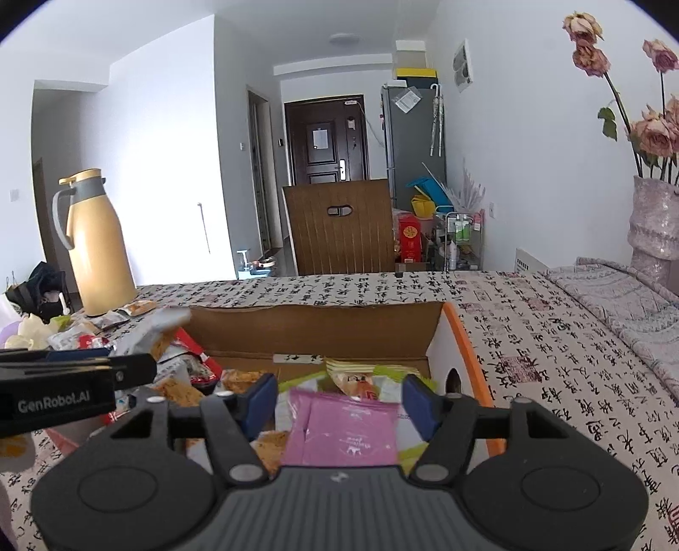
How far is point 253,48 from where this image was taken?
9.059ft

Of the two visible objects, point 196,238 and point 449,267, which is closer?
point 449,267

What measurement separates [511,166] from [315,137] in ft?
12.116

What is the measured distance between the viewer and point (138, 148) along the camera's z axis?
2.327 m

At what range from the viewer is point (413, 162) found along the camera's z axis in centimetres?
272.3

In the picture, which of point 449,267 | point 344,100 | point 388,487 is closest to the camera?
point 388,487

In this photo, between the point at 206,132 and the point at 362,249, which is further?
the point at 206,132

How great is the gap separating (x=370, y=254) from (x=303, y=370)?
2.905 feet

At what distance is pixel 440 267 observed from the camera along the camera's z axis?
203.6 centimetres

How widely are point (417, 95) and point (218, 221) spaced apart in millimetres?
2199

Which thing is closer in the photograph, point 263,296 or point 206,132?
point 263,296

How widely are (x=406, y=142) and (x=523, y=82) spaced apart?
1.796 metres

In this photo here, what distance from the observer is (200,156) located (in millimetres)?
2373

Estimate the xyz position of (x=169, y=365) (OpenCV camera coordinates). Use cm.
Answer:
(-15.9, 5.5, 25.9)

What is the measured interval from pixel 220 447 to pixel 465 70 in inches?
93.79

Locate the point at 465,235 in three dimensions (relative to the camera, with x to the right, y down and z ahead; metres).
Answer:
(0.759, -0.431, 1.781)

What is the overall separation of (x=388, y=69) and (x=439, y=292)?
4.655m

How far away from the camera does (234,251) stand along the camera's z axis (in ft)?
9.255

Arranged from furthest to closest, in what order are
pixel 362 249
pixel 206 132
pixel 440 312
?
pixel 206 132 > pixel 362 249 > pixel 440 312

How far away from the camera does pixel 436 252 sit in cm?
201.8

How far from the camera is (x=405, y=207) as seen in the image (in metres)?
2.836

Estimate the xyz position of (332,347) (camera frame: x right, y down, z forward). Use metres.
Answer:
(-0.009, 0.045, 0.346)

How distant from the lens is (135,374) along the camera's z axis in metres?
0.124
